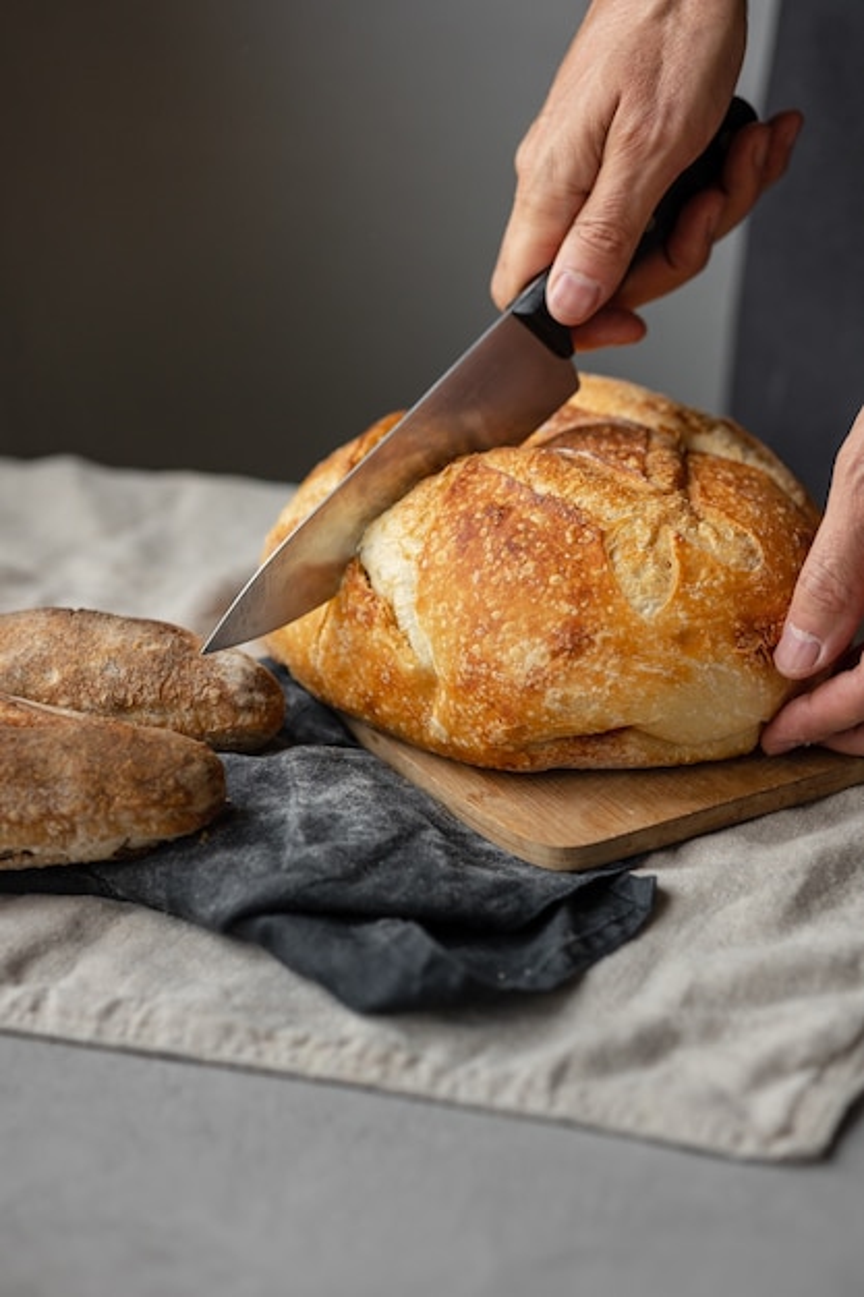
From one end to the other, the knife at pixel (442, 429) is roughly 305 millimeters.
Of the pair the black knife handle and the golden bread crust at pixel (568, 591), the one farther out is the black knife handle.
The actual distance between the golden bread crust at pixel (568, 591) and the black knife handle at pixel (651, 235) is close to 232 millimeters.
The true length of the golden bread crust at pixel (568, 591), not its pixel size, is 206 millimeters.
The true length of the black knife handle, not its pixel size, is 136 millimeters.
